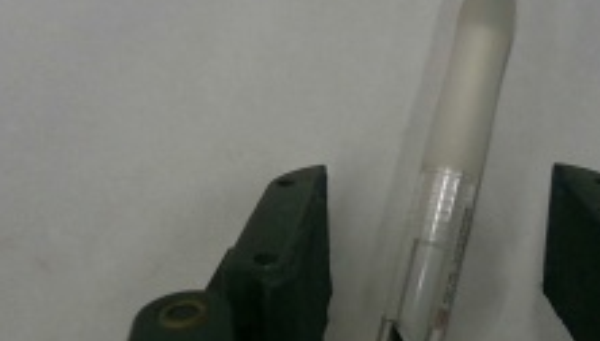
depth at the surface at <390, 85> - 123 millimetres
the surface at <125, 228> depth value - 120 millimetres
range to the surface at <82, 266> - 119 millimetres
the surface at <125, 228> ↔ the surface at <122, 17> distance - 44 millimetres
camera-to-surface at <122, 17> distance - 128 millimetres
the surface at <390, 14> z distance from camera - 126 millimetres
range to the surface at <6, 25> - 129 millimetres
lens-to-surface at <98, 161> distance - 123 millimetres
